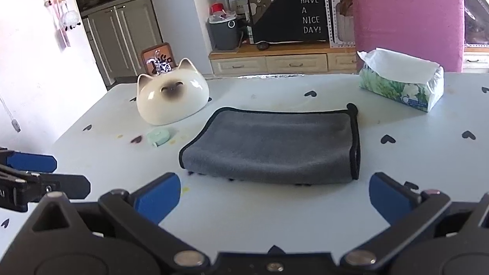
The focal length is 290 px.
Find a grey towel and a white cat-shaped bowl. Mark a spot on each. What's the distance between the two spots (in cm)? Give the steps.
Grey towel: pixel (280, 148), depth ≈ 48.6 cm
White cat-shaped bowl: pixel (169, 96), depth ≈ 59.6 cm
Gap across the image ≈ 25.2 cm
Depth gap = 59.6 − 48.6 = 11.0 cm
Total distance = √(gap across the image² + depth gap²) = √(25.2² + 11.0²) = 27.5 cm
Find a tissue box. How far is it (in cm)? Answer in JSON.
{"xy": [411, 80], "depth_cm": 50.0}
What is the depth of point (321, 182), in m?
0.41
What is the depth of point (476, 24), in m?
1.70
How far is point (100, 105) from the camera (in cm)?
77.0
